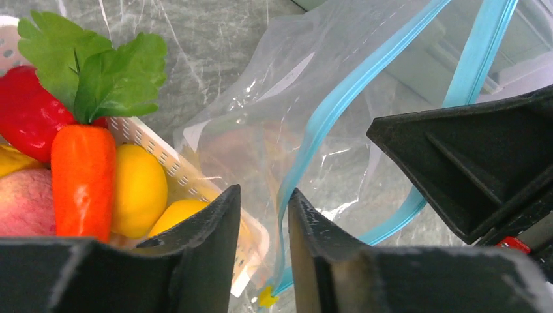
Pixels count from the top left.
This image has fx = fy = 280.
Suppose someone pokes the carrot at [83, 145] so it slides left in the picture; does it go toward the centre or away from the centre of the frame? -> away from the centre
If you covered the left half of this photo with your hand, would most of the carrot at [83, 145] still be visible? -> no
